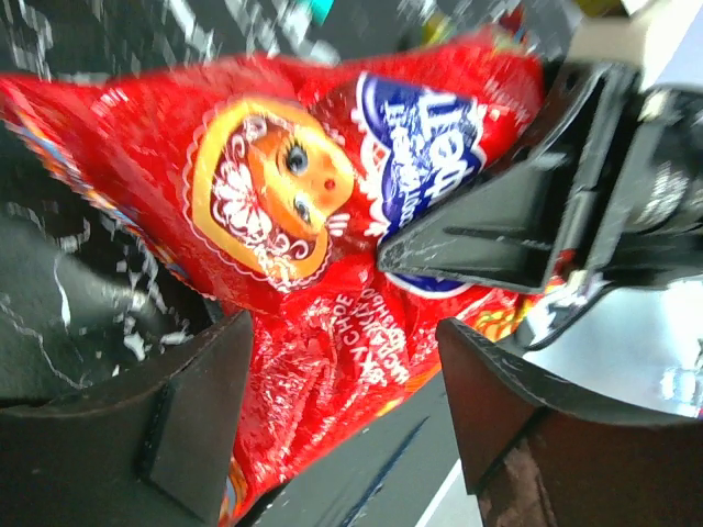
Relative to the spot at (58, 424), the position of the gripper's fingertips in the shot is higher.
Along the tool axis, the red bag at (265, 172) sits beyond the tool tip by 4 centimetres.
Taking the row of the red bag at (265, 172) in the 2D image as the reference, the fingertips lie below it.
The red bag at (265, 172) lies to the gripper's left.
